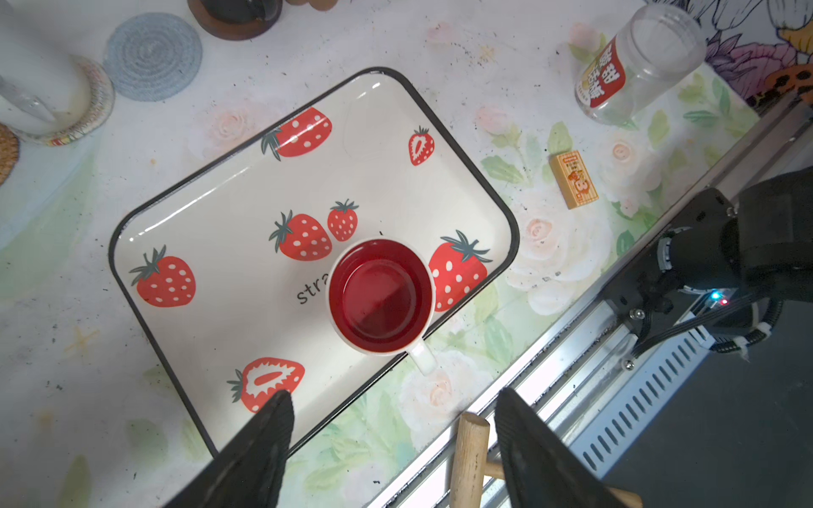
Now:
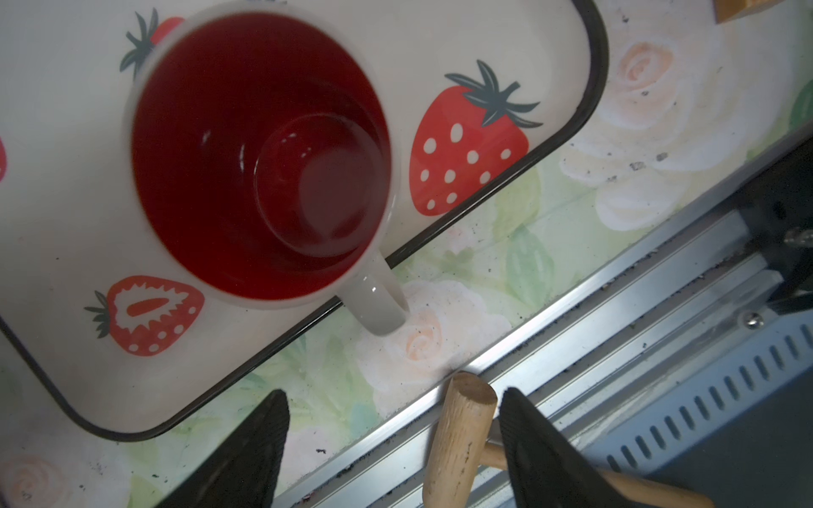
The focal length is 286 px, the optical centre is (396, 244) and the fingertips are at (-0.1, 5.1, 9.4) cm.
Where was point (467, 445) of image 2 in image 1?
[475, 456]
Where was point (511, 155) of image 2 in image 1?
[479, 277]
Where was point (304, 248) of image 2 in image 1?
[371, 334]
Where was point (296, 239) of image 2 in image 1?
[367, 329]
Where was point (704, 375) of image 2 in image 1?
[613, 404]
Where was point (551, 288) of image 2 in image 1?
[513, 352]
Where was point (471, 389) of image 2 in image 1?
[473, 419]
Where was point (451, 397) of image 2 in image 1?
[462, 426]
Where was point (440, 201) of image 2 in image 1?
[444, 303]
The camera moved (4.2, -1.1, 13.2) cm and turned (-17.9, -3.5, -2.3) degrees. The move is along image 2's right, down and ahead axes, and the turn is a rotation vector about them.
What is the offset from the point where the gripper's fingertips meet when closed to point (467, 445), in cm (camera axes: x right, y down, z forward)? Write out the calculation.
Same point in image 1: (475, 456)
Lens distortion: small
Corrected for the turn = (475, 456) rotated by (17.9, 3.5, 2.3) degrees = (475, 345)
Shift in y = 345 - 445 = -100 px
Pixels from centre = 345 - 244 = 101 px
Depth = (focal length * move down - pixels from centre * move ahead) / shift = (286 * (-1.1) - 101 * 13.2) / (-100) = (-314.6 - 1333.2) / (-100) = -1647.8 / (-100) = 16.5 cm
Right of the camera ~ 4.1 cm
Down from the camera ~ 10.9 cm
Offset = (right, down, depth) - fingertips = (4.1, 10.9, 16.5) - (-0.1, 5.1, 9.4) = (4.2, 5.8, 7.1) cm
Is that point where the fingertips would close? no
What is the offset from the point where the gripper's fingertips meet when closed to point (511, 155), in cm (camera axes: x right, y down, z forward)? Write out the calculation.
Same point in image 1: (479, 277)
Lens distortion: small, but non-square pixels can throw off triangulation
Estimated depth ~ 15.7 cm
Right of the camera ~ 6.3 cm
Down from the camera ~ -4.6 cm
Offset = (right, down, depth) - fingertips = (6.3, -4.6, 15.7) - (-0.1, 5.1, 9.4) = (6.4, -9.7, 6.3) cm
Is that point where the fingertips would close? no
